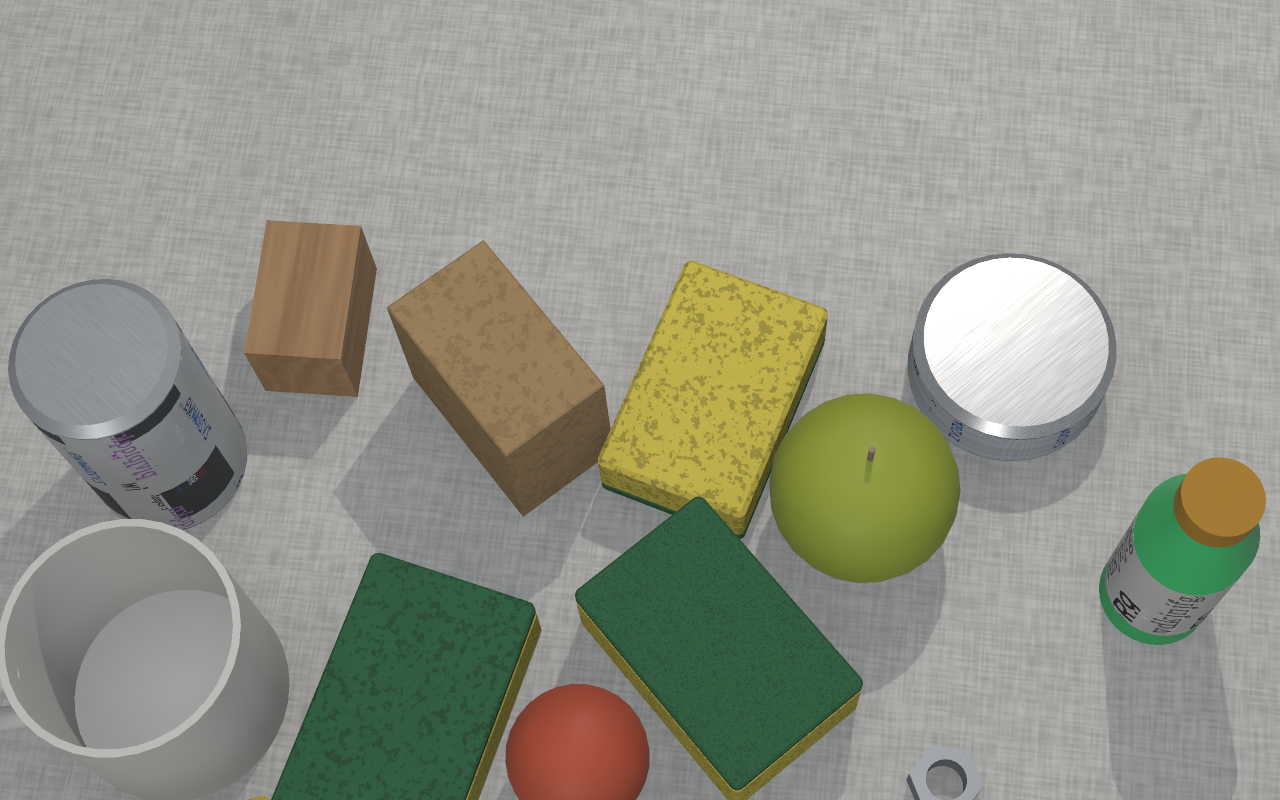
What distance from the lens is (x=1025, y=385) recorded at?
2.708ft

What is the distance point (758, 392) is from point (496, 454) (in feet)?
0.38

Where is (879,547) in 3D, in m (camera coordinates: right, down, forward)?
(0.094, 0.058, 0.779)

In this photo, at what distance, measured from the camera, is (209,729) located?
2.445ft

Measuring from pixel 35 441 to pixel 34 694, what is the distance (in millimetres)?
144

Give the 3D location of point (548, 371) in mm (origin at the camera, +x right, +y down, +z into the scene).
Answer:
(-36, -11, 790)

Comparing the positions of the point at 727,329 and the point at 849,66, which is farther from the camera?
the point at 849,66

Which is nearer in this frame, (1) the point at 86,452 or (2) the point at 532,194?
(1) the point at 86,452

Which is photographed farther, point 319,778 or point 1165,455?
point 1165,455

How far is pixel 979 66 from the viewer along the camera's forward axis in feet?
3.02

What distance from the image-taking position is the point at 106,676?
2.710ft

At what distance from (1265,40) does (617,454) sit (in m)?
0.37

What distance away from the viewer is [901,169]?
904mm

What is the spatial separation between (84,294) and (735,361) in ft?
0.87

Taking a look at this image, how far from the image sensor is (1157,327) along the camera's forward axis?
0.87 m

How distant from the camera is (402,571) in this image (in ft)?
2.65

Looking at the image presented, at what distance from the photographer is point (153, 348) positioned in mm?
751
